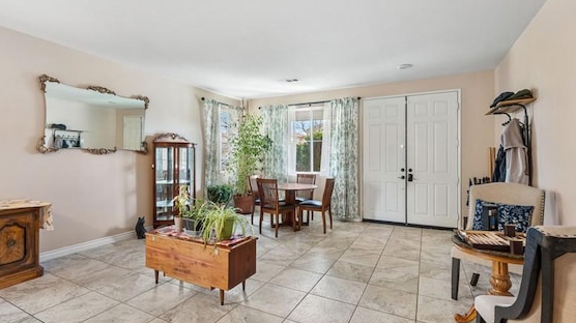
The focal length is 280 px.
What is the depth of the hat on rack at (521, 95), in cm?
277.7
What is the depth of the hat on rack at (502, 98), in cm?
311.9
